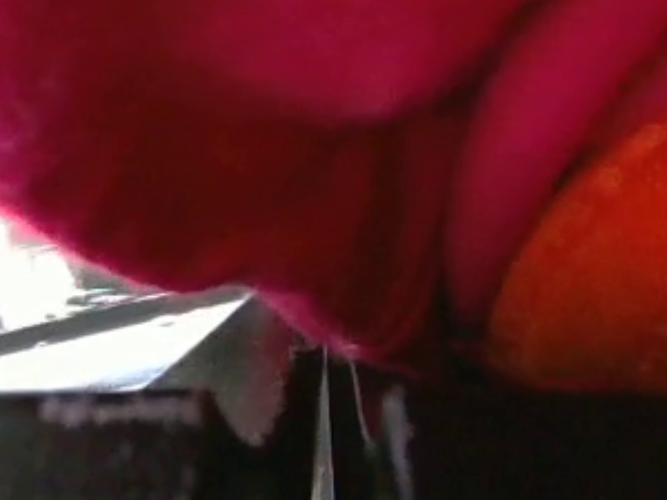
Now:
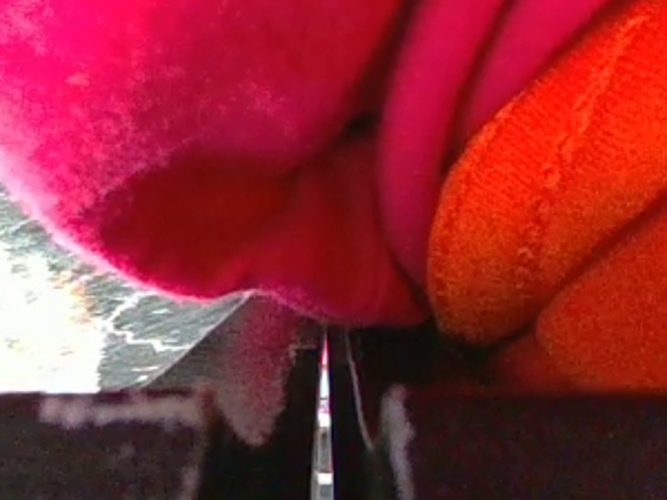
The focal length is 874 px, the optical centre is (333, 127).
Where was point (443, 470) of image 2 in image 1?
on the gripper
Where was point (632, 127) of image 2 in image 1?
moved
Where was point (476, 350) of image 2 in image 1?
on the gripper
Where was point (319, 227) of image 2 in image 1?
moved
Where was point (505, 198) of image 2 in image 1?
moved
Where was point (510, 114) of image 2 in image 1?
moved
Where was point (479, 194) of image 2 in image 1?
moved
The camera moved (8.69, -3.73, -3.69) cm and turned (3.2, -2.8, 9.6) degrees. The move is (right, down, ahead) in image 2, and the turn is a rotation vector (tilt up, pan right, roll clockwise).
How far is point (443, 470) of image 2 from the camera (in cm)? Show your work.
In image 1: it moves with the camera, so can't triangulate
Depth ~ 3.4 cm
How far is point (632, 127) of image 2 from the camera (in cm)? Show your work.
In image 1: it moved, so can't triangulate
Depth ~ 7.1 cm
